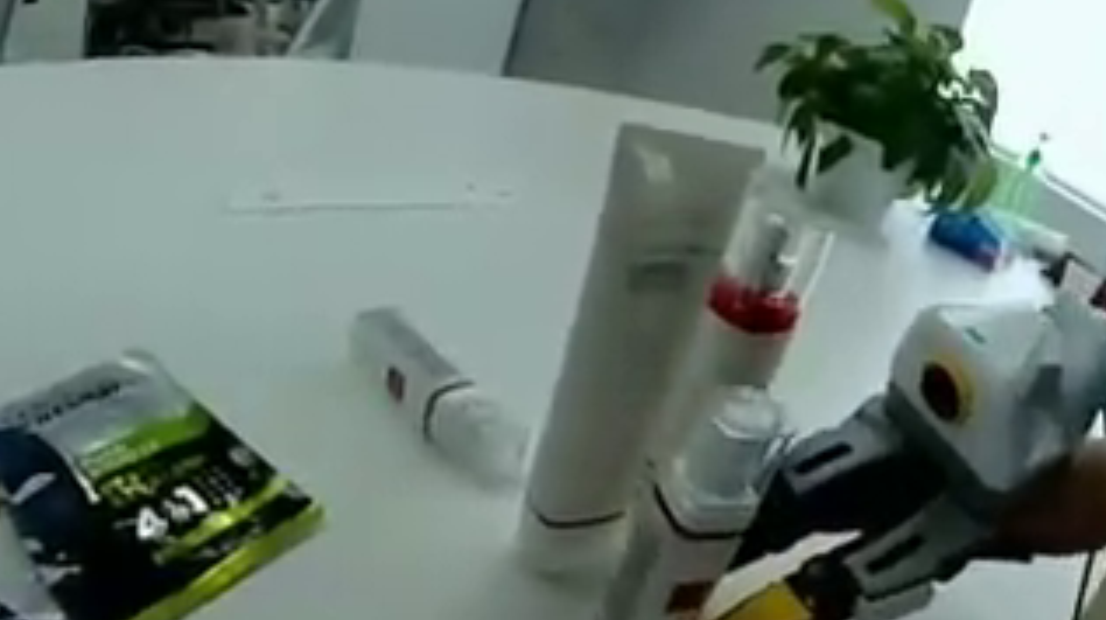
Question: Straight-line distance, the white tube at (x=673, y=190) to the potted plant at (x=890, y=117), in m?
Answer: 0.865m

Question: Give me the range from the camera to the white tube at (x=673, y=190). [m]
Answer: 0.225m

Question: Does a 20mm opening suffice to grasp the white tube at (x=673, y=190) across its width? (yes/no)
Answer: no

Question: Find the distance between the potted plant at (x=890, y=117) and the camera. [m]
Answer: 0.942m

